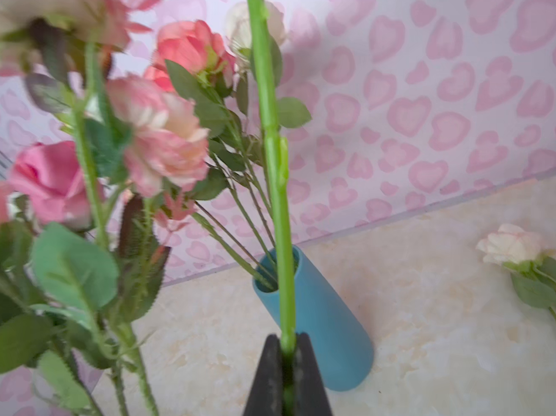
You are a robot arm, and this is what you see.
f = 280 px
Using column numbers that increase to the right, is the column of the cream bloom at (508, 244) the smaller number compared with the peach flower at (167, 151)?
no
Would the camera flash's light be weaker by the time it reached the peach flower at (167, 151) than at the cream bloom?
no
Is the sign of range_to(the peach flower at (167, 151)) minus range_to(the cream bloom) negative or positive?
negative
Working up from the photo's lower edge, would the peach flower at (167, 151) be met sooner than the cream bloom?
no
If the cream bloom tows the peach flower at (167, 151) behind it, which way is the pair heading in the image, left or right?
right
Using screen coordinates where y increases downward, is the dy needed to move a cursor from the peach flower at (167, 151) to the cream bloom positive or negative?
positive
